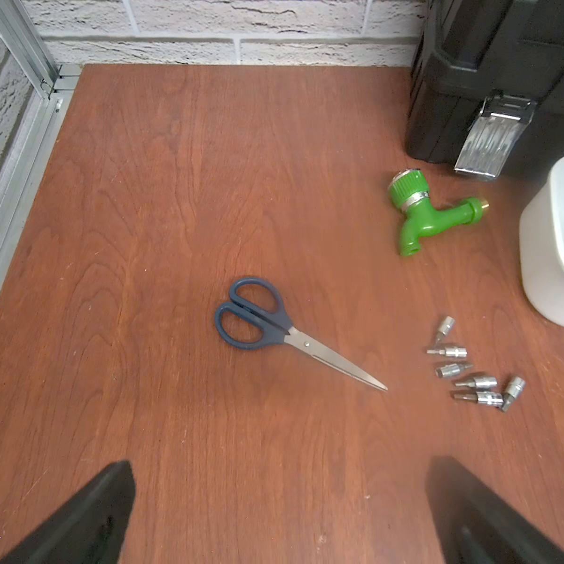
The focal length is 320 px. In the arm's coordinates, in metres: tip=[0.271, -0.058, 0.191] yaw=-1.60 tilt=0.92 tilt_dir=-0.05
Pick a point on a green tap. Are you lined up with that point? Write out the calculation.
Green tap: at (425, 215)
Going straight down, the gripper lands at: (278, 460)
Offset right in the picture ≈ 0.153 m
Offset up in the picture ≈ 0.212 m
Picture right, in the arm's axes = (cos(yaw), sin(yaw)) = (cos(-1.60), sin(-1.60)) = (-0.029, -1.000)
Picture up, in the arm's axes = (-sin(yaw), cos(yaw)) = (1.000, -0.029)
Move = offset right × picture right + offset up × picture up = 0.153 × (-0.029, -1.000) + 0.212 × (1.000, -0.029) = (0.208, -0.159) m
Target = tip + move = (0.271, -0.058) + (0.208, -0.159) = (0.479, -0.217) m
Distance to move = √(0.208² + (-0.159)²) = 0.262 m
Lined up (within 0.02 m)? 0.262 ≥ 0.02, so no
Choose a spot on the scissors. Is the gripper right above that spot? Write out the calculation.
Scissors: at (278, 332)
Going straight down, the gripper lands at: (278, 460)
Offset right in the picture ≈ 0.000 m
Offset up in the picture ≈ 0.099 m
Picture right, in the arm's axes = (cos(yaw), sin(yaw)) = (cos(-1.60), sin(-1.60)) = (-0.029, -1.000)
Picture up, in the arm's axes = (-sin(yaw), cos(yaw)) = (1.000, -0.029)
Move = offset right × picture right + offset up × picture up = 0.000 × (-0.029, -1.000) + 0.099 × (1.000, -0.029) = (0.099, -0.003) m
Target = tip + move = (0.271, -0.058) + (0.099, -0.003) = (0.370, -0.061) m
Distance to move = √(0.099² + (-0.003)²) = 0.099 m
Lined up (within 0.02 m)? 0.099 ≥ 0.02, so no
